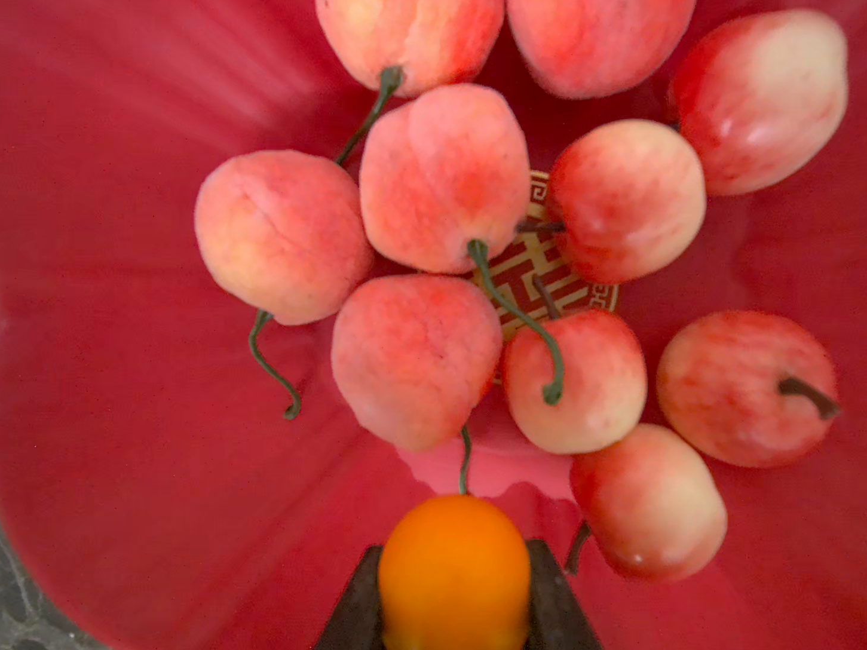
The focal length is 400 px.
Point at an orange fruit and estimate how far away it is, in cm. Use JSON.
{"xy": [455, 557], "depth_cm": 7.5}
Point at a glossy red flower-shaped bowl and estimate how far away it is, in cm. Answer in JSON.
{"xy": [192, 517], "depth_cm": 10.8}
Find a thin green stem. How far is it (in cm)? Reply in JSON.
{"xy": [264, 318], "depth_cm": 10.5}
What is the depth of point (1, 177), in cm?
9.0
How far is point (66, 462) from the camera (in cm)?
9.8
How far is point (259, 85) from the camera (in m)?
0.111
